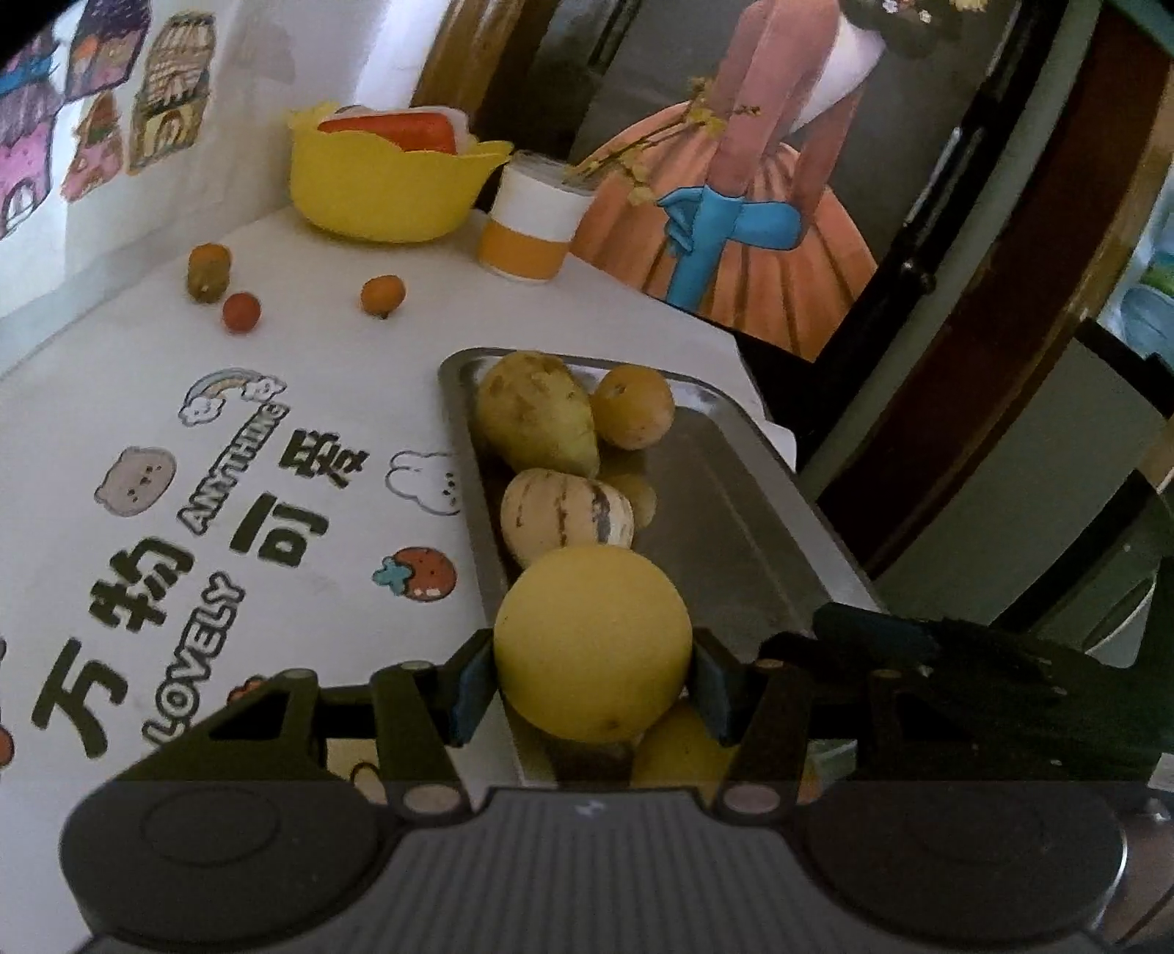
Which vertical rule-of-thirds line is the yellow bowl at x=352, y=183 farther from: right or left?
Right.

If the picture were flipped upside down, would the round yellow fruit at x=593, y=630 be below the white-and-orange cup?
No.

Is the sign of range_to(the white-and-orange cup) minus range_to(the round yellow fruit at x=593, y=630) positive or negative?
Positive.

